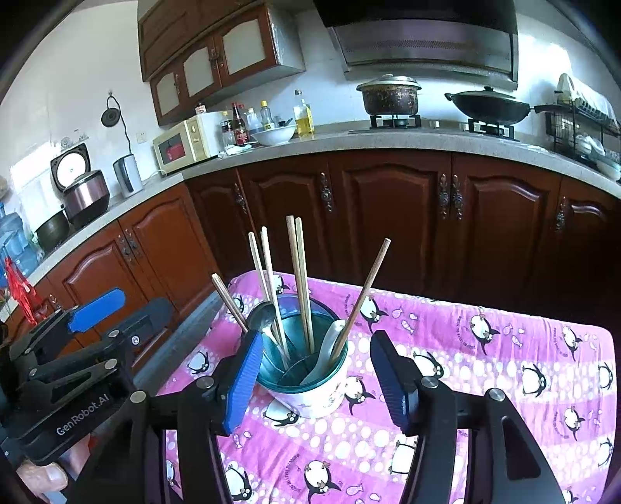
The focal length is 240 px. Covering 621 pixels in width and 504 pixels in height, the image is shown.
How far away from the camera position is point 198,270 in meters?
1.257

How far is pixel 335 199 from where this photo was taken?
811mm

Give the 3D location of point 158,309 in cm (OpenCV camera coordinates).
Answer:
(-9.7, 2.1, 12.8)

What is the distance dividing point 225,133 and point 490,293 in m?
1.492

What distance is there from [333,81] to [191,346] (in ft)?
5.312

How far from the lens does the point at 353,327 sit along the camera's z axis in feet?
1.294

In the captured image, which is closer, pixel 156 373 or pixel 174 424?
pixel 174 424

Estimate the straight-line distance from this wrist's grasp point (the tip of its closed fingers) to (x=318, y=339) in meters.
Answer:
0.177

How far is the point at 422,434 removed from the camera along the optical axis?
0.188ft

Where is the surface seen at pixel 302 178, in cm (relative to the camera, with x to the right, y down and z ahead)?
(-3.7, -35.0, 80.9)

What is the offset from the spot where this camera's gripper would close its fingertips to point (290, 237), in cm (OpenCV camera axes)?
(-2.7, -8.2, 14.7)

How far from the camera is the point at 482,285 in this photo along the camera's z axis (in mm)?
735

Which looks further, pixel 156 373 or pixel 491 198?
pixel 156 373

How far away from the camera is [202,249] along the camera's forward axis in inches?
49.46

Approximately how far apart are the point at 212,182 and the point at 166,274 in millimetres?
517

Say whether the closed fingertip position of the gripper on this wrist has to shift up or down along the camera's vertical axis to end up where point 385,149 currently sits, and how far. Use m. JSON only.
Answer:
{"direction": "up", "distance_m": 0.419}

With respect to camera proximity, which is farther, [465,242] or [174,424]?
[465,242]

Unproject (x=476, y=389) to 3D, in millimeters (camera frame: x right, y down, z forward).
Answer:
(239, 166, 260)

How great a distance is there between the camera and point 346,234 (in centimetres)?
87.8

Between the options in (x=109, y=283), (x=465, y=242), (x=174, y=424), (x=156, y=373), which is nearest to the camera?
(x=174, y=424)

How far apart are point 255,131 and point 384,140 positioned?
0.790 meters

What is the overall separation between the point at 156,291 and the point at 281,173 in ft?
2.729

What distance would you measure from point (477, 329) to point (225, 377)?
36.4 cm

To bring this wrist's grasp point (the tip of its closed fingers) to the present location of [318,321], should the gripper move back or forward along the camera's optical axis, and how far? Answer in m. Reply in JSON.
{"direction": "forward", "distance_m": 0.170}

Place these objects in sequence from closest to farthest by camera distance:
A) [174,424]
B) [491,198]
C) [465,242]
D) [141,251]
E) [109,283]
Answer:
1. [174,424]
2. [491,198]
3. [465,242]
4. [109,283]
5. [141,251]

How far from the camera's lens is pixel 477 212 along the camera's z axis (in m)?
0.604

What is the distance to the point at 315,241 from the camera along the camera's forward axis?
96.2cm
